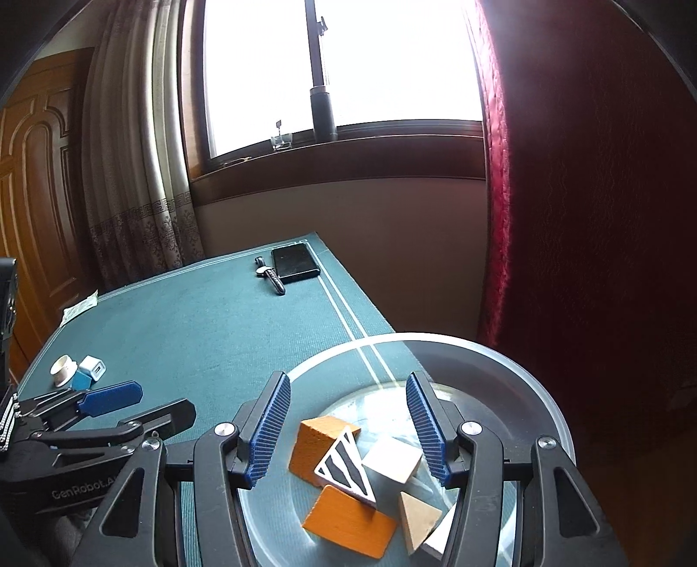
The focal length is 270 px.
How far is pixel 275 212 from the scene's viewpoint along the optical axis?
786mm

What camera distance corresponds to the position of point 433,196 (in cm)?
62.3

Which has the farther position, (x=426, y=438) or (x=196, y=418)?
(x=196, y=418)

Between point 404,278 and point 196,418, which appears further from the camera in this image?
point 404,278

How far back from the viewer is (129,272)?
2.838ft

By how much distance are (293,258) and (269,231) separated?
1.296ft

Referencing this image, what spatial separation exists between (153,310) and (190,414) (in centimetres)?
38.6

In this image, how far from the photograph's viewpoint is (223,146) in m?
0.822

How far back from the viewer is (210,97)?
28.27 inches

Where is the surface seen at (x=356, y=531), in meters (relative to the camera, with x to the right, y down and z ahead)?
(0.003, 0.125, 0.111)

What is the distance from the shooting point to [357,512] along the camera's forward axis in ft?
0.391

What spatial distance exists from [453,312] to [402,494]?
703 millimetres

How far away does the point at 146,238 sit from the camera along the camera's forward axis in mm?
808

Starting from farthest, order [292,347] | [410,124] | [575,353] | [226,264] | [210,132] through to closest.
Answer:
[210,132] > [410,124] > [226,264] > [575,353] > [292,347]

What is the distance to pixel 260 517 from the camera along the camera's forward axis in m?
0.115

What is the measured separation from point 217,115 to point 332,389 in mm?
1101

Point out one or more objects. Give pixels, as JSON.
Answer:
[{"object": "clear round bowl", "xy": [501, 392]}]

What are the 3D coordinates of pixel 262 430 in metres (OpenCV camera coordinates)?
(-0.029, 0.041, 0.079)
